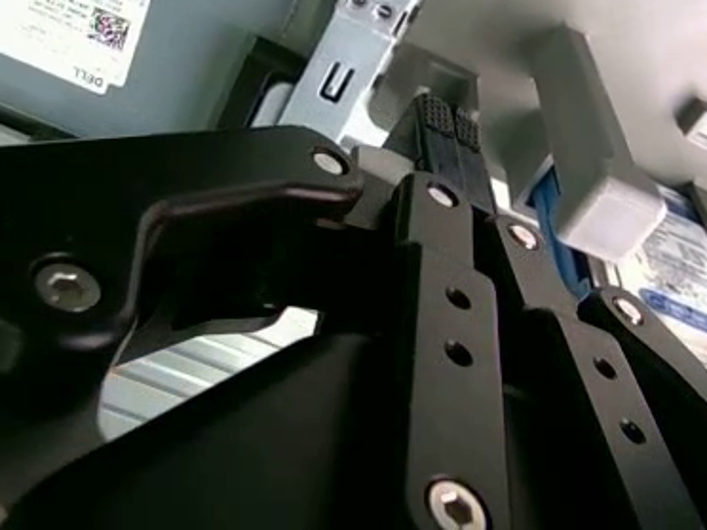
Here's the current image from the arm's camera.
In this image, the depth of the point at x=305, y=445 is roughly 3.0 inches.
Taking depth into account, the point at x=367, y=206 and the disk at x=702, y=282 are 10.0 inches apart.
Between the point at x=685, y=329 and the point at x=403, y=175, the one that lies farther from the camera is the point at x=685, y=329.
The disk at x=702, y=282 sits 12.7 inches from the camera.
